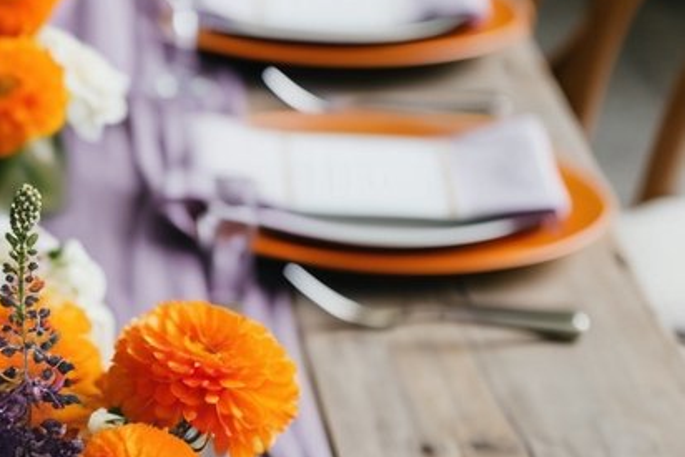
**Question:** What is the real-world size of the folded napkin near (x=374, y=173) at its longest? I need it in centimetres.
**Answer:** 27 cm

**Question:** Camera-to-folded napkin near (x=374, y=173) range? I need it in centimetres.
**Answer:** 228 cm

